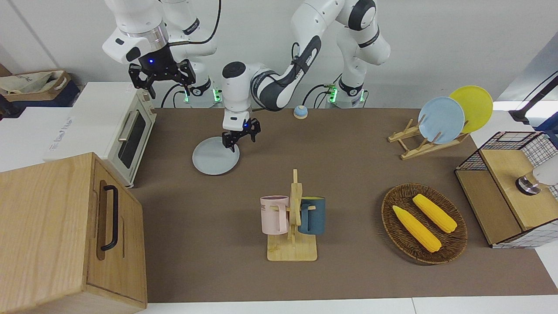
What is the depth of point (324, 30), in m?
0.82
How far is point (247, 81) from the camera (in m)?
0.78
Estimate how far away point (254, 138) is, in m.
1.05
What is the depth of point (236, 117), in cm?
85.1
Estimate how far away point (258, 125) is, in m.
1.00
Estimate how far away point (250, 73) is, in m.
0.79
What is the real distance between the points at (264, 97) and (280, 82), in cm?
6.4
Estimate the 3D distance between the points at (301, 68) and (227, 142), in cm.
36.7
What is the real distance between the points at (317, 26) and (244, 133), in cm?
42.7
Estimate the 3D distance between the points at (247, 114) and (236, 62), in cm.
16.3
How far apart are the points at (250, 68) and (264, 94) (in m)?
0.09
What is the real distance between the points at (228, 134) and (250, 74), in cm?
23.8
